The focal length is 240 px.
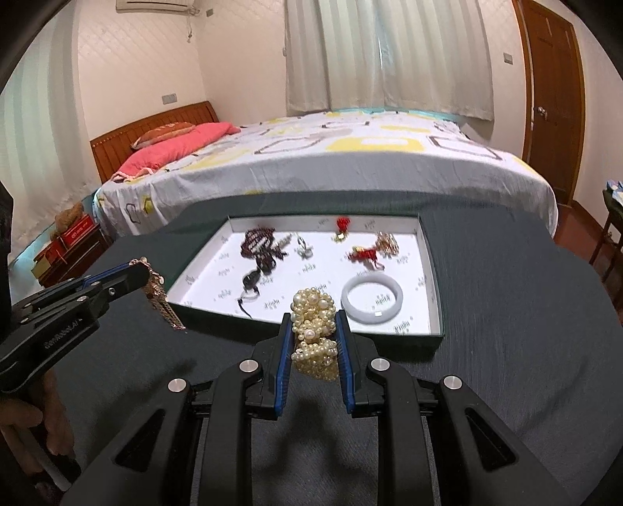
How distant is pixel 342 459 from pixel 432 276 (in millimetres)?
199

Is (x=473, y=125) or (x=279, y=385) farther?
(x=473, y=125)

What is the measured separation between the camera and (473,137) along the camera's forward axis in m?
1.388

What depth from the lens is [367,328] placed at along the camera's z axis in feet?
0.751

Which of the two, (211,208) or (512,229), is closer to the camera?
(512,229)

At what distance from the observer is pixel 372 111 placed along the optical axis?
59.00 inches

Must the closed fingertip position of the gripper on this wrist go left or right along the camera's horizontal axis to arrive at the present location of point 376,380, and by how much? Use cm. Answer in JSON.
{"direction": "right", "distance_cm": 2.0}

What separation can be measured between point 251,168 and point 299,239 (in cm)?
35.5

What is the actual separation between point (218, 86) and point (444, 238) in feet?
7.753

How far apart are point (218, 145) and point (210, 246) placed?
3.400ft

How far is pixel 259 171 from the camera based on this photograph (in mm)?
600

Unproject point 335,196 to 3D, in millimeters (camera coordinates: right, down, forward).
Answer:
(45, -141, 508)

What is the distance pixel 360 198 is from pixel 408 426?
1.554ft

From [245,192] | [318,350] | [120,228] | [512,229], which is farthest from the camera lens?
[120,228]

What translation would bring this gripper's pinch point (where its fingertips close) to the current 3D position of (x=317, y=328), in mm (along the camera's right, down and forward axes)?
(0, -5, -19)

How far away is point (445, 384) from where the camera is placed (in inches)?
2.43

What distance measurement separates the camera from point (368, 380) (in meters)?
0.072

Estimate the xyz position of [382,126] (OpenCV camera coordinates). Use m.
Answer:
(0.287, -0.565, 0.860)

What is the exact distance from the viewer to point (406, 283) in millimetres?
267

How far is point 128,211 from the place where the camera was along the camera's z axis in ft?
2.799

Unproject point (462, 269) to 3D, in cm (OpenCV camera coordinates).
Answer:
(19.7, 1.1, 27.6)

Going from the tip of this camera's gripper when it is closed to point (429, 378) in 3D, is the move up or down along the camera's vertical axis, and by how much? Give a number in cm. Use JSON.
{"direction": "down", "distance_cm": 6.8}

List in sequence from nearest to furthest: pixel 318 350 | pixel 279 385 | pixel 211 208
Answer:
pixel 279 385 < pixel 318 350 < pixel 211 208

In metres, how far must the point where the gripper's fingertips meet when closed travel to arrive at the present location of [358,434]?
0.107

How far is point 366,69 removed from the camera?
1.284 m

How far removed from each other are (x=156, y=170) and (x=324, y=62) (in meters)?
1.419

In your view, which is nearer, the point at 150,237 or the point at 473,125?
the point at 150,237
